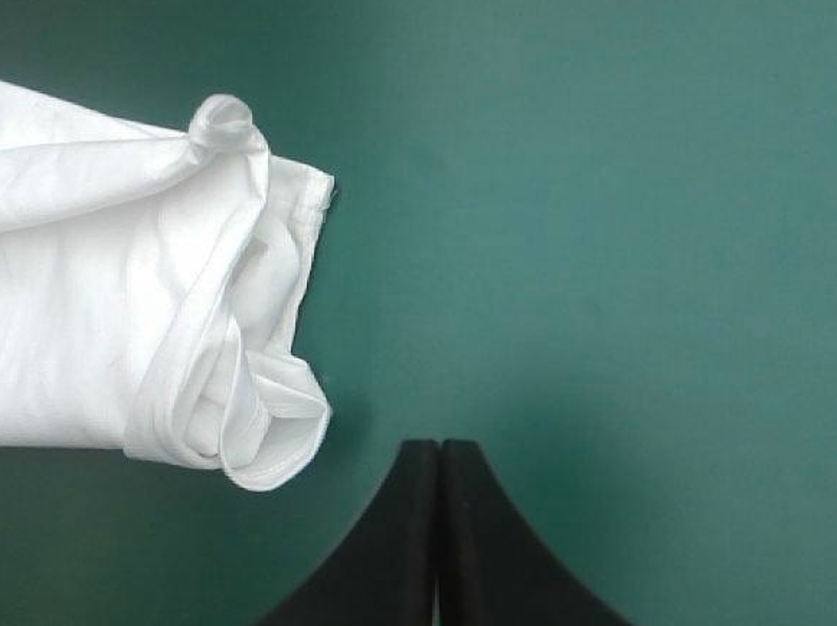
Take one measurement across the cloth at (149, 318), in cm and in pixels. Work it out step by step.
Real size ≈ 14.9 cm
Opposite edges: (147, 459), (152, 127)
Size in the image = √((152 − 147)² + (459 − 127)²) = 332 px
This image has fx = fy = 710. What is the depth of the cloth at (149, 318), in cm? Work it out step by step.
Depth = focal length × real size / size in the image = 710 × 14.9 / 332 = 31.9 cm
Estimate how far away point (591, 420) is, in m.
0.276
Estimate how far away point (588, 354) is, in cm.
28.1
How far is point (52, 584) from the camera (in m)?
0.298
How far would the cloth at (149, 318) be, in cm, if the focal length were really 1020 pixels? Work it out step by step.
Depth = focal length × real size / size in the image = 1020 × 14.9 / 332 = 45.8 cm
